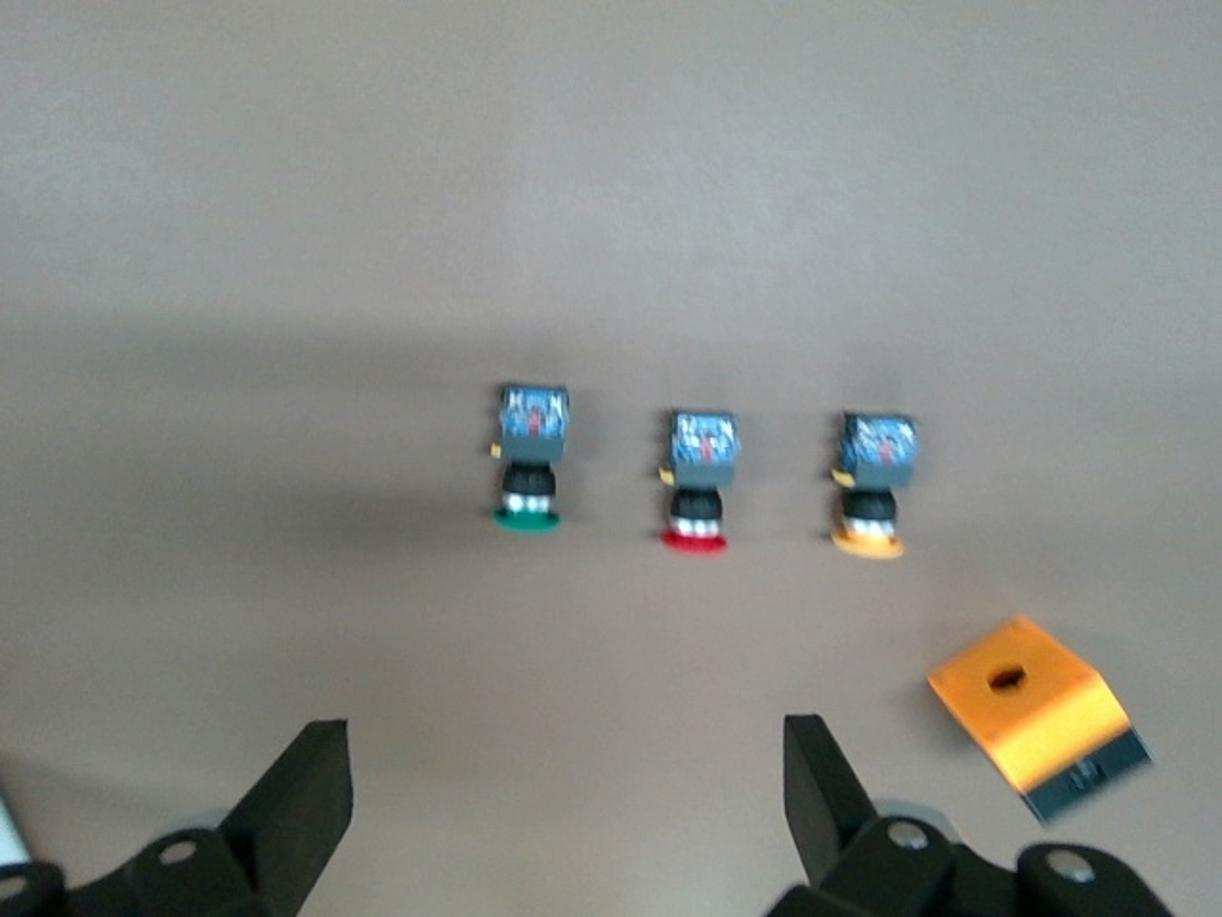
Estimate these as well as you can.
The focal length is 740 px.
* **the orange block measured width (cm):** 7.2
